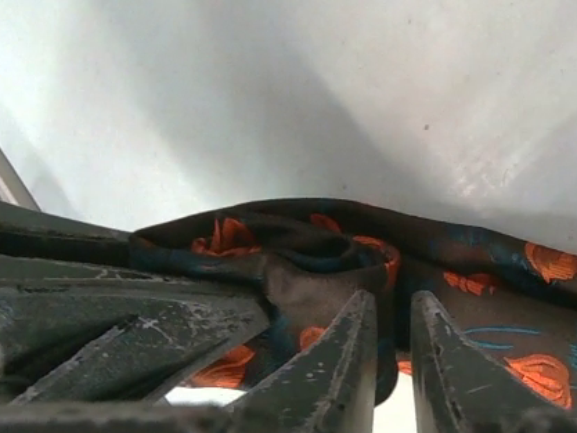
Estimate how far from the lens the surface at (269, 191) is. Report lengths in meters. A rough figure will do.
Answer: approx. 0.22 m
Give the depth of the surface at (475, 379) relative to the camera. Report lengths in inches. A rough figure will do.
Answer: approx. 3 in
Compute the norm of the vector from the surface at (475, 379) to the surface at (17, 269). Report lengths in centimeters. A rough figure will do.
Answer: approx. 11 cm
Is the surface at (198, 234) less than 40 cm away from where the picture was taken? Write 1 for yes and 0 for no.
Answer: 1
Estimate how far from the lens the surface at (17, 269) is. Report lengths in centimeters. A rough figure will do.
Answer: approx. 15 cm
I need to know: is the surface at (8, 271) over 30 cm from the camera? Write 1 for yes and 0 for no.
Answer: 0
